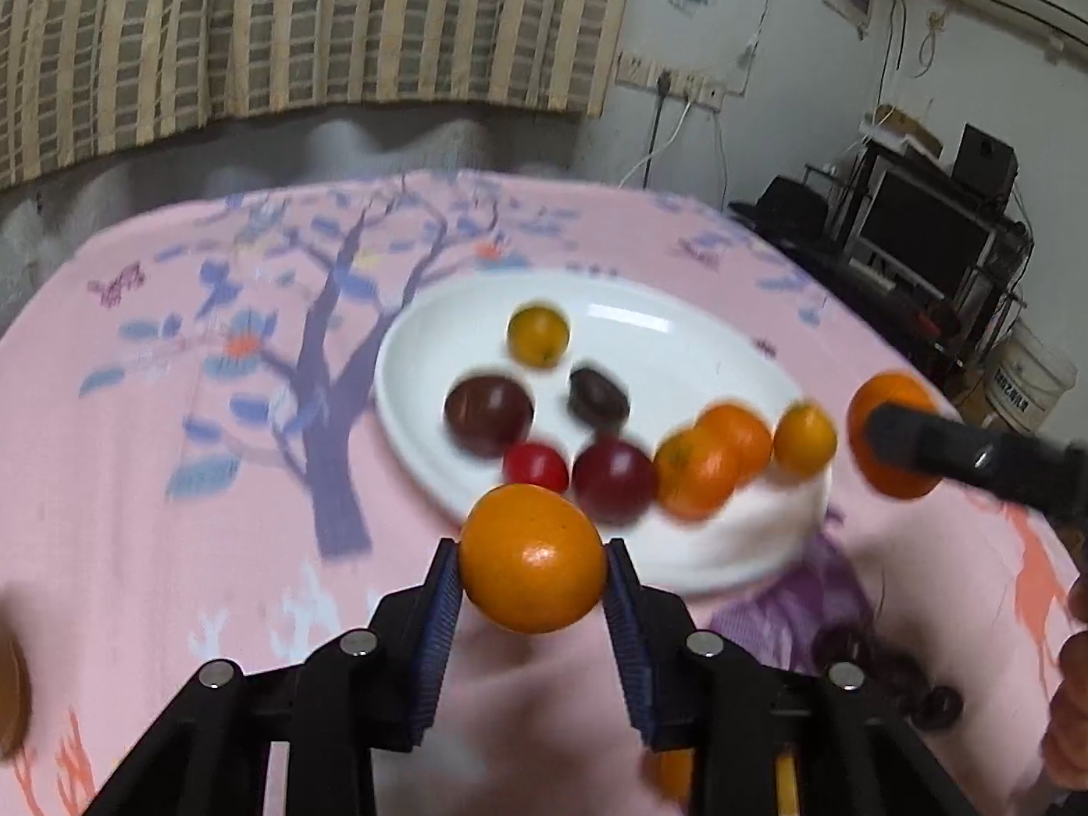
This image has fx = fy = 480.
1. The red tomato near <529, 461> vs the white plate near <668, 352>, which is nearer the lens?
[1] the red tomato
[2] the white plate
[1]
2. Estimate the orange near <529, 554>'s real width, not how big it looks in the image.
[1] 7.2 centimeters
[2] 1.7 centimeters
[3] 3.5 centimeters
[3]
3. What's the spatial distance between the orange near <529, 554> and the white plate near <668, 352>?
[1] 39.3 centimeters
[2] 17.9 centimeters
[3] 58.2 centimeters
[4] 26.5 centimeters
[4]
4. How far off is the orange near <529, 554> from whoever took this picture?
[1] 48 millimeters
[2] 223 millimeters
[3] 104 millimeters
[3]
